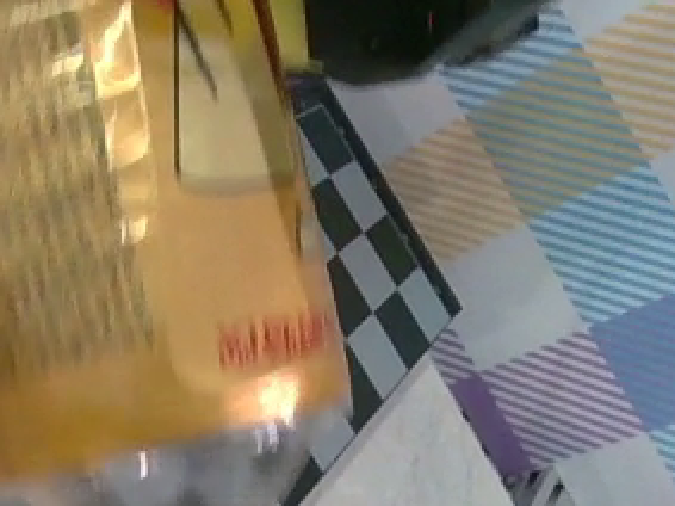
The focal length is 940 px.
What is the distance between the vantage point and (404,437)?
0.601m

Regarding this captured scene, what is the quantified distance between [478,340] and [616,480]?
0.474ft

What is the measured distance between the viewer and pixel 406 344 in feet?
1.868

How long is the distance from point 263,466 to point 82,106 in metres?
0.060

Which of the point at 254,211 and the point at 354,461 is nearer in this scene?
the point at 254,211

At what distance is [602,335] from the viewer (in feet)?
2.302

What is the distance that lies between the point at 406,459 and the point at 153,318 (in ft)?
1.590

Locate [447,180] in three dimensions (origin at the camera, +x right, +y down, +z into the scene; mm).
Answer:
(77, -51, 713)

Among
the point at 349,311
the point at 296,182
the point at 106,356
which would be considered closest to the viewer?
the point at 106,356

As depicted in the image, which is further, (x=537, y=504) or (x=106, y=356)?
(x=537, y=504)

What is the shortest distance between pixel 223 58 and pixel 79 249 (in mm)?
36

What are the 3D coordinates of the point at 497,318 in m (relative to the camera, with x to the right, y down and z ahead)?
(0.116, 0.051, 0.728)

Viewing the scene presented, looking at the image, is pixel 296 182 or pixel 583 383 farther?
pixel 583 383

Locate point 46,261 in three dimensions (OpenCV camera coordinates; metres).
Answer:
(-0.040, 0.001, 0.126)

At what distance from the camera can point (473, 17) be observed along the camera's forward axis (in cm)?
15.7

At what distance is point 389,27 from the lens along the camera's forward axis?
0.194 m

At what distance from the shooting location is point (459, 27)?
16.4 cm

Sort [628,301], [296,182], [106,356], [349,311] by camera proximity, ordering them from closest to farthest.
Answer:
[106,356] → [296,182] → [349,311] → [628,301]

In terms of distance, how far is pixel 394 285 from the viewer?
0.586 metres

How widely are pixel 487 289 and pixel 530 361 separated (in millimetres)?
63

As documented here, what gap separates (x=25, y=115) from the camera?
5.00 inches

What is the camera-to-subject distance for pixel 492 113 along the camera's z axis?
68.7 cm

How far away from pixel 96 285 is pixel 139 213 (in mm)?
12
